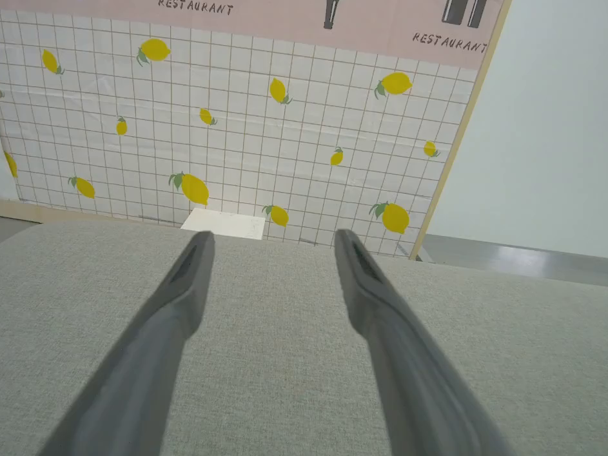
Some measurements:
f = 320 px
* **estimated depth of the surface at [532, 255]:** 125.8 cm
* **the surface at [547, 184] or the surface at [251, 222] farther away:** the surface at [547, 184]
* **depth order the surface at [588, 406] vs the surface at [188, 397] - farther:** the surface at [588, 406]
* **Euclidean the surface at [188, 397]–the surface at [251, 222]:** 70.4 cm
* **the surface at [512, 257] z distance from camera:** 124.4 cm
